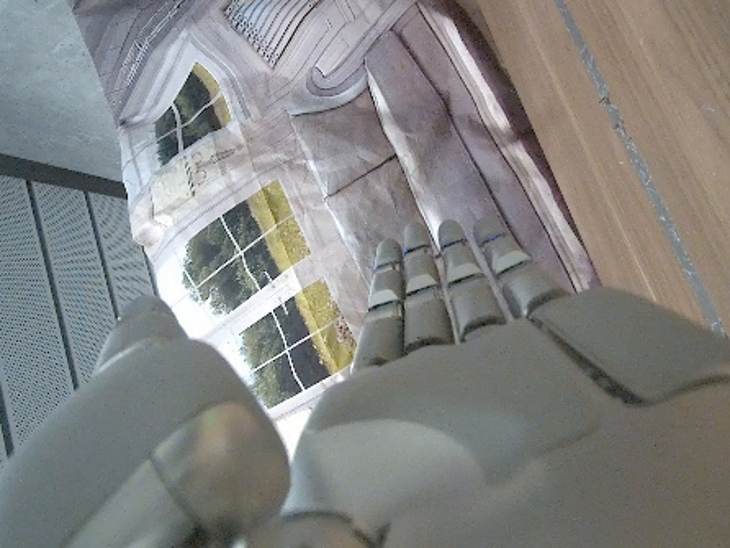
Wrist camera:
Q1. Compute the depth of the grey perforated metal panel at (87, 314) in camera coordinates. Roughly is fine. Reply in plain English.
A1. Measured from the camera, the grey perforated metal panel at (87, 314) is 129 cm away.

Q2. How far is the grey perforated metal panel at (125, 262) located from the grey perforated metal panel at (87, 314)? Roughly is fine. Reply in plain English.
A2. Between the grey perforated metal panel at (125, 262) and the grey perforated metal panel at (87, 314), the distance is 25 cm.

